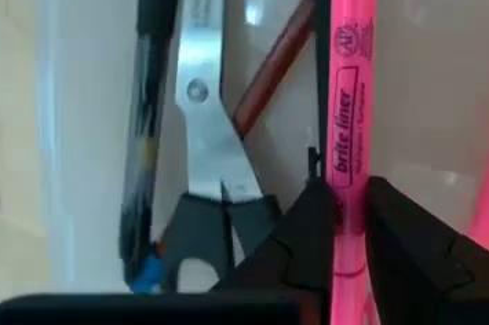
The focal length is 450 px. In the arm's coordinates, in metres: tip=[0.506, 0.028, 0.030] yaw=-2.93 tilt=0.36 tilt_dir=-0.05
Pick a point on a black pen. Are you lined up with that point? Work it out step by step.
Black pen: pixel (150, 29)
Spot straight below the gripper: (367, 158)
Offset right in the picture ≈ -0.060 m
Offset up in the picture ≈ 0.038 m
Picture right, in the arm's axes = (cos(yaw), sin(yaw)) = (cos(-2.93), sin(-2.93)) = (-0.978, -0.210)
Picture up, in the arm's axes = (-sin(yaw), cos(yaw)) = (0.210, -0.978)
Move = offset right × picture right + offset up × picture up = -0.060 × (-0.978, -0.210) + 0.038 × (0.210, -0.978) = (0.067, -0.025) m
Goal = tip + move = (0.506, 0.028) + (0.067, -0.025) = (0.573, 0.003) m
Length of the move = √(0.067² + (-0.025)²) = 0.072 m
Lined up (within 0.02 m)? 0.072 ≥ 0.02, so no
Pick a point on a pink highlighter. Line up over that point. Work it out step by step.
Pink highlighter: pixel (350, 97)
Spot straight below the gripper: (367, 158)
Offset right in the picture ≈ 0.004 m
Offset up in the picture ≈ 0.026 m
Picture right, in the arm's axes = (cos(yaw), sin(yaw)) = (cos(-2.93), sin(-2.93)) = (-0.978, -0.210)
Picture up, in the arm's axes = (-sin(yaw), cos(yaw)) = (0.210, -0.978)
Move = offset right × picture right + offset up × picture up = 0.004 × (-0.978, -0.210) + 0.026 × (0.210, -0.978) = (0.002, -0.026) m
Goal = tip + move = (0.506, 0.028) + (0.002, -0.026) = (0.508, 0.002) m
Length of the move = √(0.002² + (-0.026)²) = 0.026 m
Lined up to begin with (within 0.02 m)? 0.026 ≥ 0.02, so no
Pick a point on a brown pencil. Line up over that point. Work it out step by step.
Brown pencil: pixel (278, 69)
Spot straight below the gripper: (367, 158)
Offset right in the picture ≈ -0.023 m
Offset up in the picture ≈ 0.026 m
Picture right, in the arm's axes = (cos(yaw), sin(yaw)) = (cos(-2.93), sin(-2.93)) = (-0.978, -0.210)
Picture up, in the arm's axes = (-sin(yaw), cos(yaw)) = (0.210, -0.978)
Move = offset right × picture right + offset up × picture up = -0.023 × (-0.978, -0.210) + 0.026 × (0.210, -0.978) = (0.028, -0.021) m
Goal = tip + move = (0.506, 0.028) + (0.028, -0.021) = (0.534, 0.007) m
Length of the move = √(0.028² + (-0.021)²) = 0.035 m
Lined up to begin with (within 0.02 m)? 0.035 ≥ 0.02, so no
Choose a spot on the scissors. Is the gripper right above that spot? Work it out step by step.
Scissors: pixel (203, 97)
Spot straight below the gripper: (367, 158)
Offset right in the picture ≈ -0.046 m
Offset up in the picture ≈ 0.018 m
Picture right, in the arm's axes = (cos(yaw), sin(yaw)) = (cos(-2.93), sin(-2.93)) = (-0.978, -0.210)
Picture up, in the arm's axes = (-sin(yaw), cos(yaw)) = (0.210, -0.978)
Move = offset right × picture right + offset up × picture up = -0.046 × (-0.978, -0.210) + 0.018 × (0.210, -0.978) = (0.049, -0.008) m
Goal = tip + move = (0.506, 0.028) + (0.049, -0.008) = (0.555, 0.020) m
Length of the move = √(0.049² + (-0.008)²) = 0.050 m
Lined up (within 0.02 m)? 0.050 ≥ 0.02, so no
